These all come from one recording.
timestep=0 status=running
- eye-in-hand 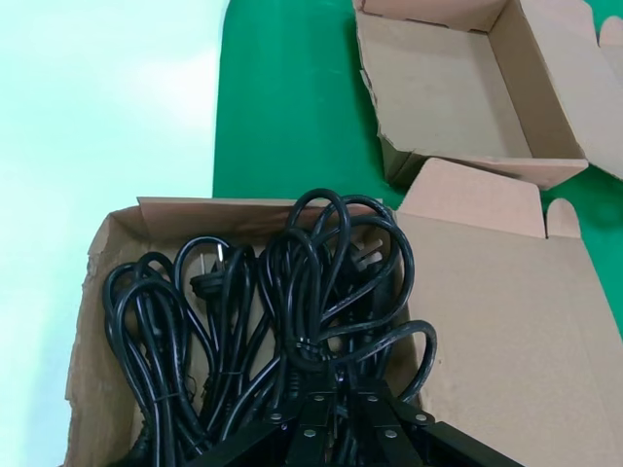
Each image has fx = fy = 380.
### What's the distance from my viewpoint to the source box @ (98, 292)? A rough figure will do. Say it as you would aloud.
twenty-four centimetres

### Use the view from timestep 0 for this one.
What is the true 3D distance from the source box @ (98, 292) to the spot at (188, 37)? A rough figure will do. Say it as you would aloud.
twenty-nine centimetres

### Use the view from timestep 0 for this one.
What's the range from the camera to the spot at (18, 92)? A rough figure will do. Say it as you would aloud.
thirty-three centimetres

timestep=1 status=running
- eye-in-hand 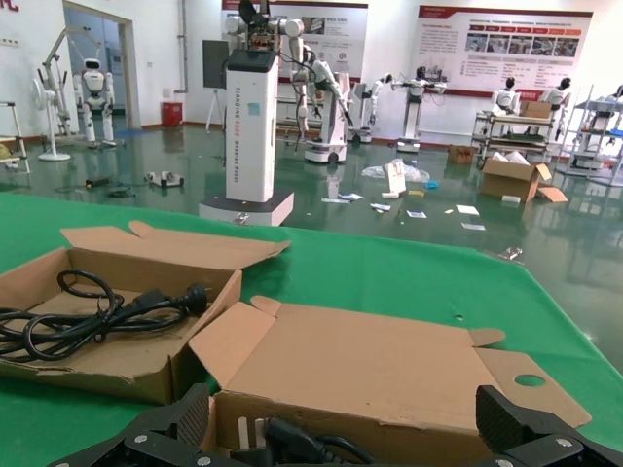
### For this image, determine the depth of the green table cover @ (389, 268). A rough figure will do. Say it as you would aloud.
sixty-four centimetres

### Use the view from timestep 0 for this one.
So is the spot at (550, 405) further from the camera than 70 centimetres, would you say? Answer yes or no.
no

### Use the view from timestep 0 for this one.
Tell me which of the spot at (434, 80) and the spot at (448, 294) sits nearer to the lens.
the spot at (448, 294)

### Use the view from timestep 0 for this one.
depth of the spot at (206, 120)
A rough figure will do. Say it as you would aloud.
thirty-six centimetres

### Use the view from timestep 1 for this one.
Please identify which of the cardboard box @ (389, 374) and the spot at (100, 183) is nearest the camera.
the cardboard box @ (389, 374)

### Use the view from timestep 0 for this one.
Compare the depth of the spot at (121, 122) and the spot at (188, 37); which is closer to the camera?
the spot at (121, 122)

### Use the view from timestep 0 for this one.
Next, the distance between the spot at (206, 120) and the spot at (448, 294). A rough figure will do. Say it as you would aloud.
twenty-six centimetres

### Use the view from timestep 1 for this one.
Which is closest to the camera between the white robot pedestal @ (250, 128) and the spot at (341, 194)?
the white robot pedestal @ (250, 128)

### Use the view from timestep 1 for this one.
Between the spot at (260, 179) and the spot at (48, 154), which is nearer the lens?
the spot at (260, 179)

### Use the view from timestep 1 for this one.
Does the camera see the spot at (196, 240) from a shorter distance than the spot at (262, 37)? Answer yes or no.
yes

